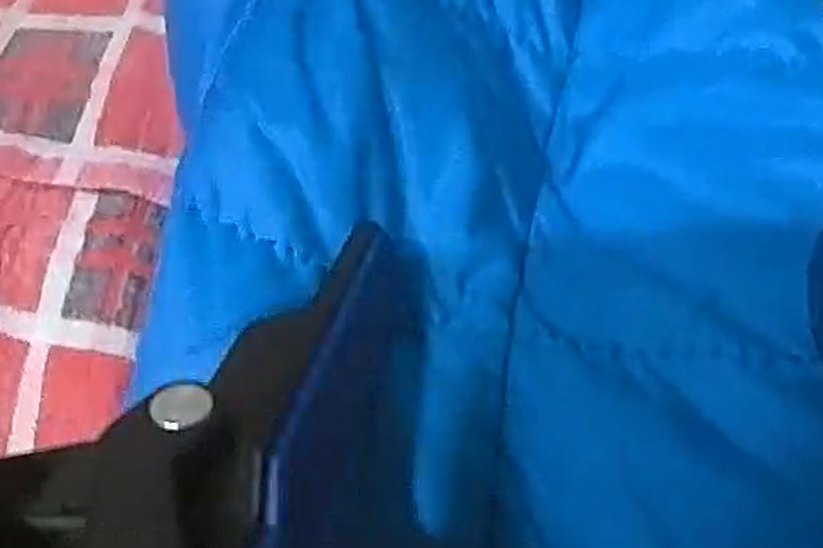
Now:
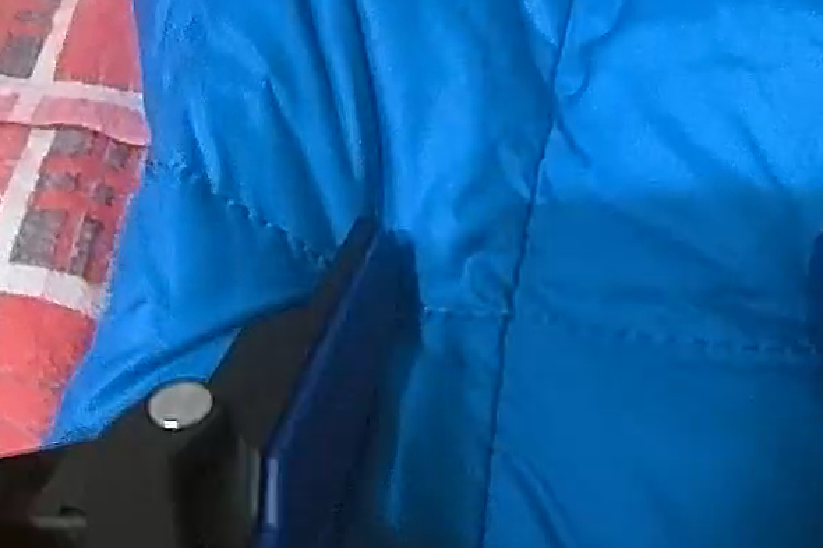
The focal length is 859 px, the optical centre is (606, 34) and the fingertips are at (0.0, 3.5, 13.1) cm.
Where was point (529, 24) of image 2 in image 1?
[526, 95]
